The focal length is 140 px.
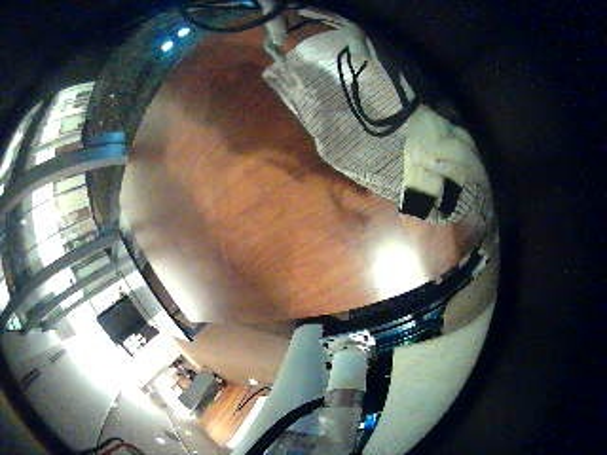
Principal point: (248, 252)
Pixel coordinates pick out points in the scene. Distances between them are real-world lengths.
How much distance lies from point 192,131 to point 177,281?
1.388ft

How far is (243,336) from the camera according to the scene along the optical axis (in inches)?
73.15

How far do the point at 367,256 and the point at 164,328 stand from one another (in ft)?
4.906

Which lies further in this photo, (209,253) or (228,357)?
(228,357)

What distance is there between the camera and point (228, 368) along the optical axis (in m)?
3.083

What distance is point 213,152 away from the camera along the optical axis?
198 millimetres

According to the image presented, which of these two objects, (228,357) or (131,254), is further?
(228,357)

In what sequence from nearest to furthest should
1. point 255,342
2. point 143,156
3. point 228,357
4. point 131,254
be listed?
point 143,156, point 131,254, point 255,342, point 228,357

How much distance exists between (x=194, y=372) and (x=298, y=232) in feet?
27.879

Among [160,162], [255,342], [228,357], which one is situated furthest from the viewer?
[228,357]

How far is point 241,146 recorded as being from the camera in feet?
0.575

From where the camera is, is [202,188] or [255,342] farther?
[255,342]

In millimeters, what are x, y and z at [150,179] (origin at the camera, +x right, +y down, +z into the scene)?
(-255, -195, 305)

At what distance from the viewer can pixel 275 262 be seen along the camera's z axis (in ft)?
0.749

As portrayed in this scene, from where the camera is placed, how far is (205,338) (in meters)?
2.682

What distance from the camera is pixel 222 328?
6.734ft

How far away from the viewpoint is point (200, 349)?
3.424 m

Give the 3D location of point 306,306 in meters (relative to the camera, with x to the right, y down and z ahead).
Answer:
(0.106, 0.097, 0.234)

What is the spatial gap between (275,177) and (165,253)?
1.259 feet

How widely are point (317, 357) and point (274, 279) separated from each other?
0.923 metres

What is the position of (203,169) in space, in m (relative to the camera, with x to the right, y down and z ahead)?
(-0.075, -0.145, 0.220)

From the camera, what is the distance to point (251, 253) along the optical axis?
244 millimetres

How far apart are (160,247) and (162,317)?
77.3cm
